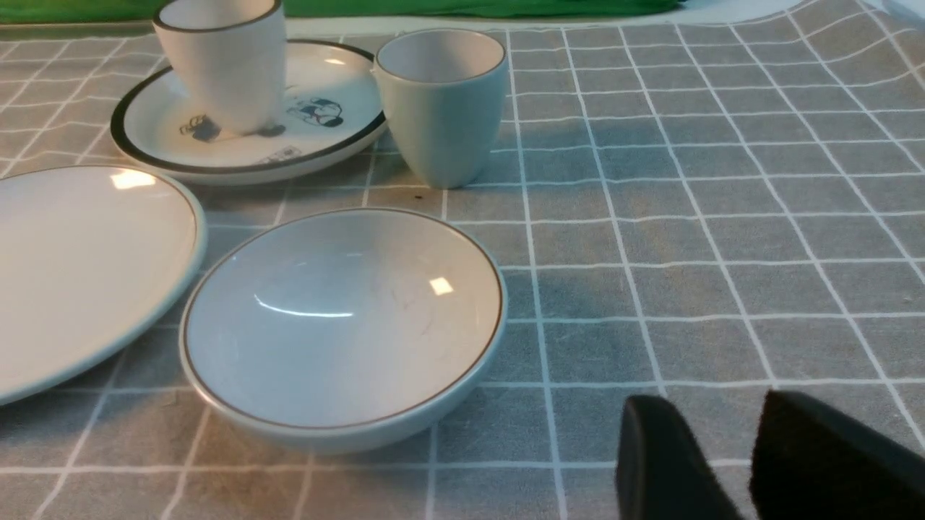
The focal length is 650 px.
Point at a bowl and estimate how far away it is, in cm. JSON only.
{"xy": [339, 318], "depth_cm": 30.6}
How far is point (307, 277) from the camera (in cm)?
30.8
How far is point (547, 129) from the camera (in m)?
0.441
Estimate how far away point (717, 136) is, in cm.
42.8
